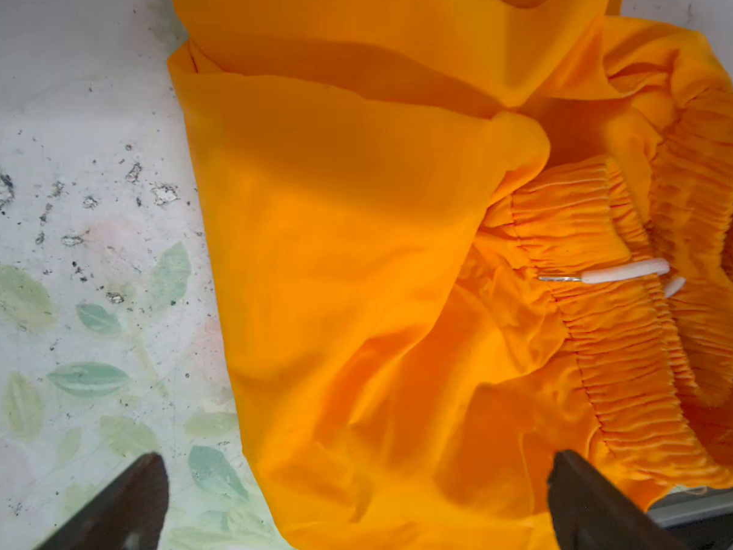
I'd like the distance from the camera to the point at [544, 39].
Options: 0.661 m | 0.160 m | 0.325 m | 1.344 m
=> 0.160 m
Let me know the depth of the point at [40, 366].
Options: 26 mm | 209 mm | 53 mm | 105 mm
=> 209 mm
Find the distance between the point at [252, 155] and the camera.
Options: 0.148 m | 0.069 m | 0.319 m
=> 0.148 m
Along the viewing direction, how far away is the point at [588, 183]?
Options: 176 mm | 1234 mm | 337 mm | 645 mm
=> 176 mm
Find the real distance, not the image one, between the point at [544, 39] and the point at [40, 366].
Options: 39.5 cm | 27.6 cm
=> 27.6 cm
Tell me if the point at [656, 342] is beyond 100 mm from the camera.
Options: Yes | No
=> Yes
